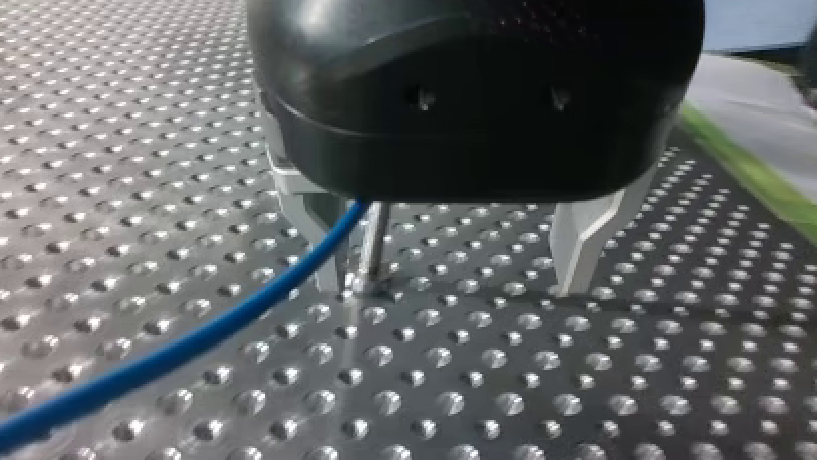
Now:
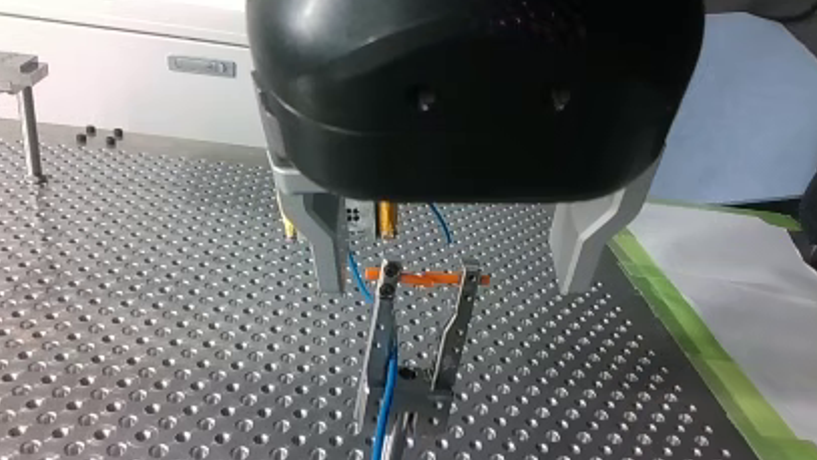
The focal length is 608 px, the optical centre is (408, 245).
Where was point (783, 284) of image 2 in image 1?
[785, 108]
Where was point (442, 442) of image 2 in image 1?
hidden
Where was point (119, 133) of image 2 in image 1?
out of view
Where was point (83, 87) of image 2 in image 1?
out of view
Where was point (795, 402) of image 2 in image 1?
[807, 181]
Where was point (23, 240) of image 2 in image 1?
out of view
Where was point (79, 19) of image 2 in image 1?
out of view
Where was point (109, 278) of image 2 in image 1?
[67, 39]
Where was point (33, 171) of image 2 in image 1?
out of view
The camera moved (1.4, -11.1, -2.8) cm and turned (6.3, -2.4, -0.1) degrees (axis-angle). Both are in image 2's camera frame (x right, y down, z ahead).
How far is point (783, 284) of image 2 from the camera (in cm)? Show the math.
In image 1: (785, 108)
Lens distortion: small
With the camera's turn undone = (785, 108) rotated by (-6.3, 2.4, 0.1) degrees = (814, 175)
Parallax in y = 175 − 284 = -109 px
Pixels from centre = 175 − 245 = -70 px
Depth = (focal length × move down − pixels from centre × move ahead) ÷ parallax = (608 × (-11.1) − (-70) × (-2.8)) ÷ (-109) = (-6748.8 − 196) ÷ (-109) = -6944.8 ÷ (-109) = 63.7 cm
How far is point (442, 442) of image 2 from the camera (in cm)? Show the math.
In image 1: hidden, so can't triangulate
Depth ≈ 34.9 cm
